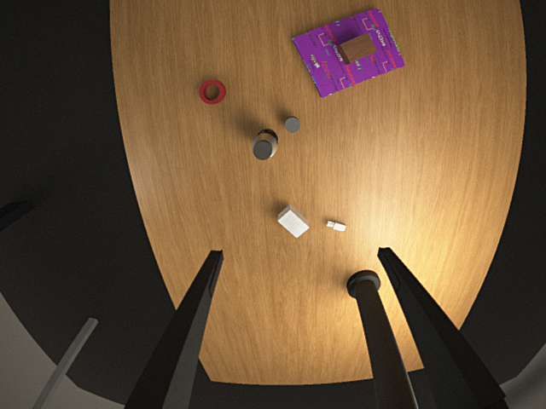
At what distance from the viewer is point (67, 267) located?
1.774 meters

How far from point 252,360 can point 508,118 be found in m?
1.065

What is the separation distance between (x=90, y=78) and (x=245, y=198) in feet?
4.555

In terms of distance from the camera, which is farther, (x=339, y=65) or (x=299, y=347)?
(x=299, y=347)

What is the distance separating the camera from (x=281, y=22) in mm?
398

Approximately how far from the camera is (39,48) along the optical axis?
3.370 ft

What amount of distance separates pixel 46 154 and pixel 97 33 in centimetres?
93.8

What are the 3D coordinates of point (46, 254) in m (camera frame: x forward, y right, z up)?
(1.748, -2.117, -0.466)

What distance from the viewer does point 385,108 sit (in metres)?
0.453

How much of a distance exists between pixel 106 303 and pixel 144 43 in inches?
90.88

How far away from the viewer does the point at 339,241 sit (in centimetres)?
58.0

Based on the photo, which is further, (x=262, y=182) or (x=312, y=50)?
(x=262, y=182)

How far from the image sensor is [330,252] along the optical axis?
59.4 centimetres

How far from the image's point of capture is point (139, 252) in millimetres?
1617

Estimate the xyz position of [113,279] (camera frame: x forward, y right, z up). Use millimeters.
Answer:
(1759, -1286, -600)

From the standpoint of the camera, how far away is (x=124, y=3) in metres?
0.375
